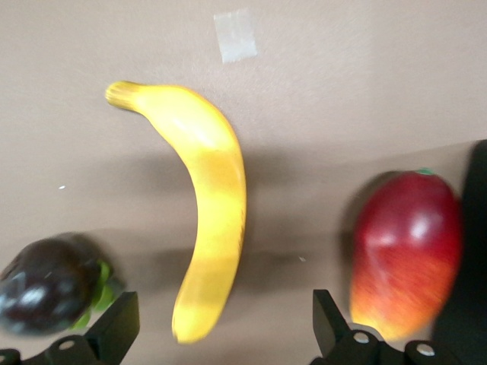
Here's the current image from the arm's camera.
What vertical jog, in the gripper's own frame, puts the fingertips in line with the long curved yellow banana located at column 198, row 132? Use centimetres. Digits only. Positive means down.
-9.3
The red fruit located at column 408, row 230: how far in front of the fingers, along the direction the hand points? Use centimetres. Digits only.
1.1
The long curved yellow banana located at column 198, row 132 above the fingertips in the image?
Yes
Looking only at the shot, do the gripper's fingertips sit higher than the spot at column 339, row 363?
Yes
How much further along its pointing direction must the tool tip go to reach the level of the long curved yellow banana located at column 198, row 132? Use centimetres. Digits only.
2.3
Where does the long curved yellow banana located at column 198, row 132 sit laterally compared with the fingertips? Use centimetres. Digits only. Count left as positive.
+1.8
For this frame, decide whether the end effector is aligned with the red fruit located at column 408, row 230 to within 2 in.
No
